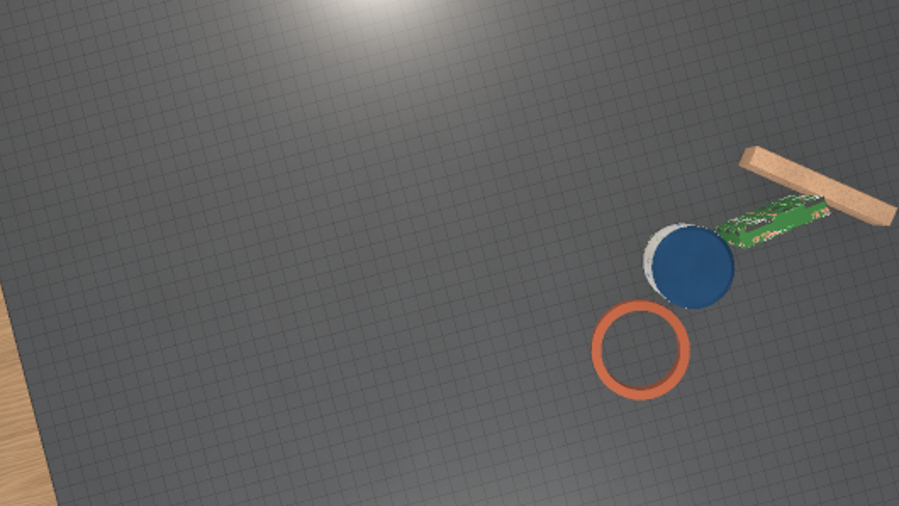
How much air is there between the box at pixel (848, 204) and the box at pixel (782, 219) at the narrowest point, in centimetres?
0.6
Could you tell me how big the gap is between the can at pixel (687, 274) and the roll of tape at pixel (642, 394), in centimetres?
0.9
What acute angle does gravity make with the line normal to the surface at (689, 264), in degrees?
0
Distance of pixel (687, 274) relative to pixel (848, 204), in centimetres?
17.3
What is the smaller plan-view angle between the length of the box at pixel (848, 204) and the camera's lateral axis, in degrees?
24
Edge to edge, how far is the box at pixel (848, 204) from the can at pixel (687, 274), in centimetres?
7.3
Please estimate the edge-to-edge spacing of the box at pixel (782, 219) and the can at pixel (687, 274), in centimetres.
0.7
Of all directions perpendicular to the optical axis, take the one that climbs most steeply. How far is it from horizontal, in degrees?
5
